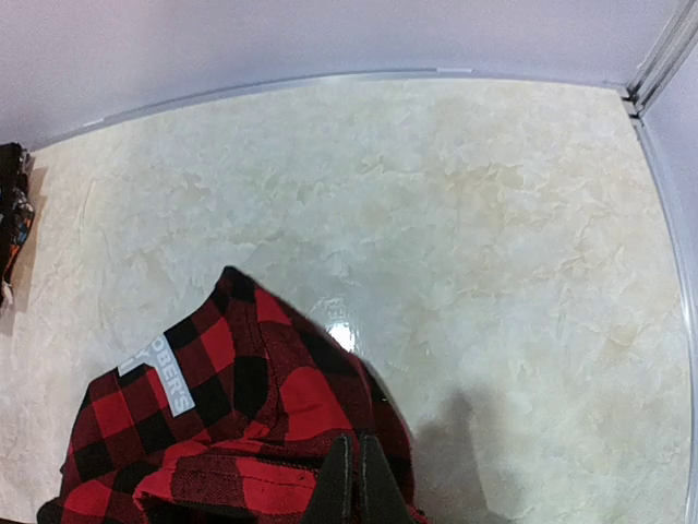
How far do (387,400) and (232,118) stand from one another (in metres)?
0.34

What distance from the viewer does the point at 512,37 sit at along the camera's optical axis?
1.100ft

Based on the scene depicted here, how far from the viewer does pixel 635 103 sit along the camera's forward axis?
371 mm

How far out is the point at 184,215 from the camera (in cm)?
36.2

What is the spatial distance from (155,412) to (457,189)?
0.35 metres

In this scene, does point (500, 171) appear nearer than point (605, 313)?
No

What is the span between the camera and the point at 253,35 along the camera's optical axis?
1.133 feet

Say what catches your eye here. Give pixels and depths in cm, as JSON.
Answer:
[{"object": "plaid", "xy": [218, 415], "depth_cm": 28.1}]

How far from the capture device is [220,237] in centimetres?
34.9

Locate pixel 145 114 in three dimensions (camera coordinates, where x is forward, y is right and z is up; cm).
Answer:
(42.2, -27.5, 19.7)

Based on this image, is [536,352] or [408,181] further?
[408,181]

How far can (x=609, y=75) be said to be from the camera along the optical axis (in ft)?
1.19

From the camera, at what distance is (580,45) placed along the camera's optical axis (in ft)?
1.07

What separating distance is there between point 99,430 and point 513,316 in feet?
1.29

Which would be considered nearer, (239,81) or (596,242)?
(596,242)

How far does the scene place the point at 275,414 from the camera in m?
0.26

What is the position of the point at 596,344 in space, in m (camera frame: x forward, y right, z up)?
(0.278, 0.220, -0.075)

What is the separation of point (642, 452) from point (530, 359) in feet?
0.52
